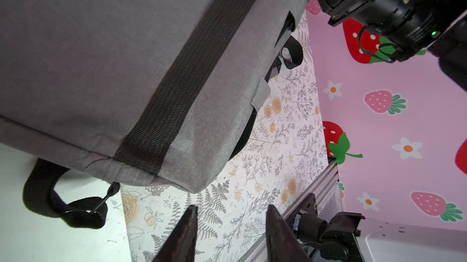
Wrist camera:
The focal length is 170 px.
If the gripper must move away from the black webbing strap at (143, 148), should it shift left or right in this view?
right
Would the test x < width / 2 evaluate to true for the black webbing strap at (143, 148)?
yes
